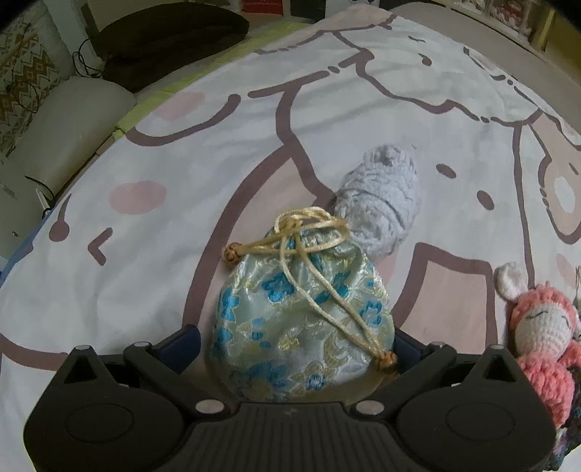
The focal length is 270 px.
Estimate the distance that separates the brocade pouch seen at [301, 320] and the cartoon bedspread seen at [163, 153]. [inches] ~6.5in
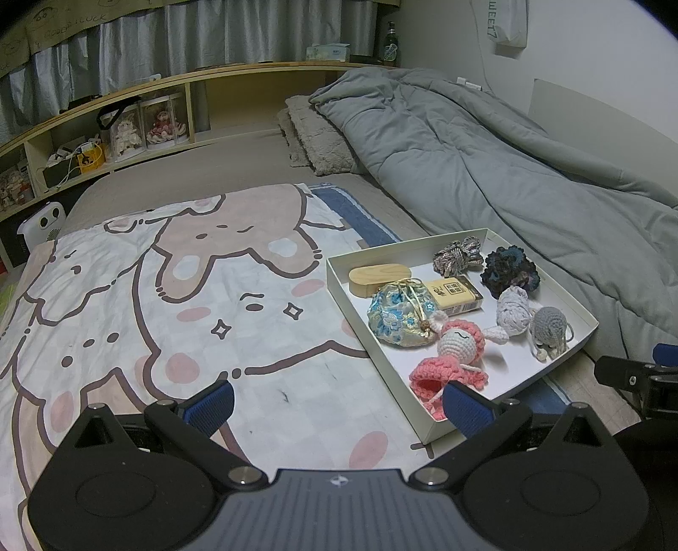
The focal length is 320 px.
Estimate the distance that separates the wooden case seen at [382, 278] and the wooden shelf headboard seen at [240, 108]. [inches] ~48.2in
